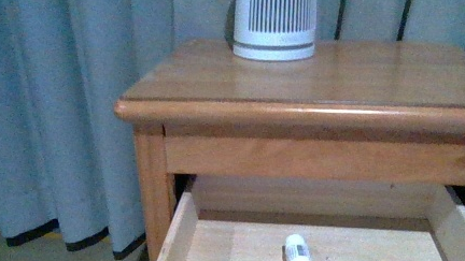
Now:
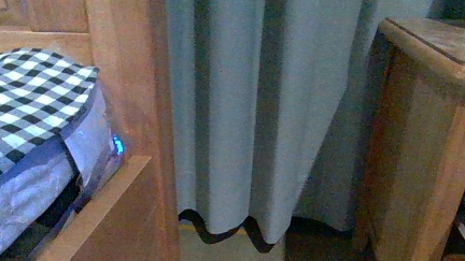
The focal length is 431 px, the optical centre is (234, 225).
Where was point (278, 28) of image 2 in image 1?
hidden
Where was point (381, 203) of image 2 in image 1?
hidden
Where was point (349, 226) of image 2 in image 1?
hidden
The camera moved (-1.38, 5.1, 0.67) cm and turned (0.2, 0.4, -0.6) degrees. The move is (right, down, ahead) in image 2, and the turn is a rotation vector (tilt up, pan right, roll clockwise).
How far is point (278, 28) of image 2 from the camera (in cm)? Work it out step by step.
Same point in image 1: hidden, so can't triangulate
Estimated depth ≈ 75.3 cm
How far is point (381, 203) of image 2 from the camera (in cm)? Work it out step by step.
Same point in image 1: hidden, so can't triangulate
Estimated depth ≈ 75.4 cm
